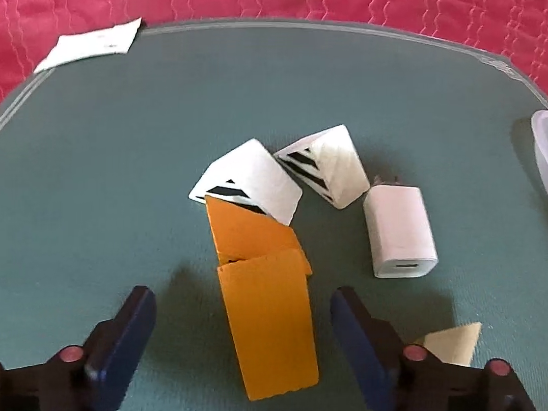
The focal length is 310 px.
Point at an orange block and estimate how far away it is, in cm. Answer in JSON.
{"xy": [264, 291], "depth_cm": 10.2}
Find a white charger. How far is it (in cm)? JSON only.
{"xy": [403, 248], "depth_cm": 12.8}
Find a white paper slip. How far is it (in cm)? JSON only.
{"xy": [117, 38], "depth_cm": 35.7}
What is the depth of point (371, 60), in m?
0.304
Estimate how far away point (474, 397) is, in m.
0.055
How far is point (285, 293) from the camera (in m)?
0.103
